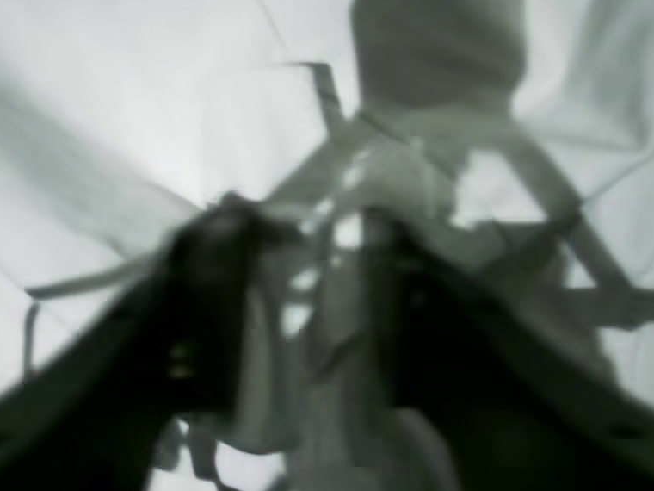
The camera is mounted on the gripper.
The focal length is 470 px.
From where the picture was taken, the spot at pixel <57, 205> is about 16.0cm away.
Straight-line distance, the spot at pixel <565, 288> to the spot at pixel <542, 41>: 7.0cm.
The estimated depth of the spot at pixel <126, 175> from the camera is 15.7cm.
Relative to the camera, the spot at pixel <58, 312> sits at a depth of 16.6cm.
